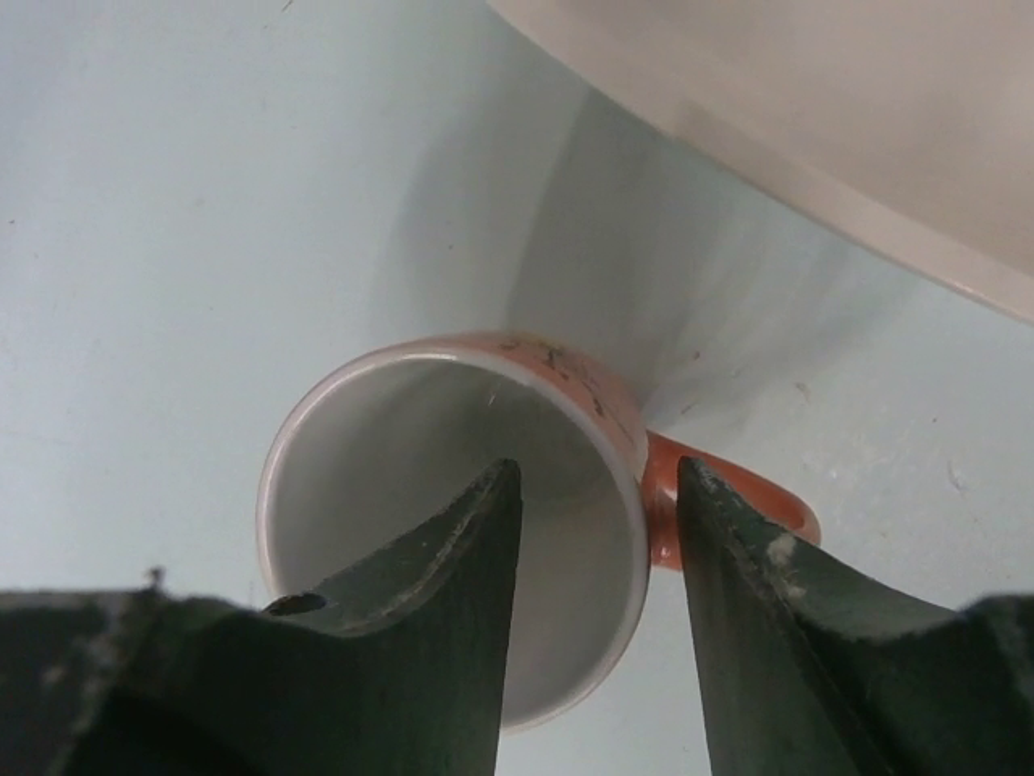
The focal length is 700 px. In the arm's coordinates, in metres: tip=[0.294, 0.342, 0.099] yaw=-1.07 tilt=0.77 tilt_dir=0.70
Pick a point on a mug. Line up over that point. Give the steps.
Mug: pixel (440, 404)
Where the gripper would land: (643, 410)
Gap right in the image: about -0.051 m
Gap up in the image: about 0.007 m
Image right, in the arm's axes = (cos(yaw), sin(yaw)) = (cos(-1.07), sin(-1.07)) = (0.480, -0.877)
Image up, in the arm's axes = (-sin(yaw), cos(yaw)) = (0.877, 0.480)
Move = gap right * image right + gap up * image up = -0.051 * (0.480, -0.877) + 0.007 * (0.877, 0.480) = (-0.018, 0.048) m
Goal = tip + move = (0.294, 0.342) + (-0.018, 0.048) = (0.276, 0.390) m
Distance to move = sqrt((-0.018)^2 + 0.048^2) = 0.051 m
Lined up before the move (within 0.02 m)? 0.051 >= 0.02, so no
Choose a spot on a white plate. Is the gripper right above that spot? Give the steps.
White plate: pixel (1029, 144)
Where the gripper would land: (643, 410)
Gap right in the image: about 0.110 m
Gap up in the image: about 0.081 m
Image right, in the arm's axes = (cos(yaw), sin(yaw)) = (cos(-1.07), sin(-1.07)) = (0.480, -0.877)
Image up, in the arm's axes = (-sin(yaw), cos(yaw)) = (0.877, 0.480)
Move = gap right * image right + gap up * image up = 0.110 * (0.480, -0.877) + 0.081 * (0.877, 0.480) = (0.124, -0.058) m
Goal = tip + move = (0.294, 0.342) + (0.124, -0.058) = (0.418, 0.284) m
Distance to move = sqrt(0.124^2 + (-0.058)^2) = 0.137 m
Lined up (within 0.02 m)? 0.137 >= 0.02, so no
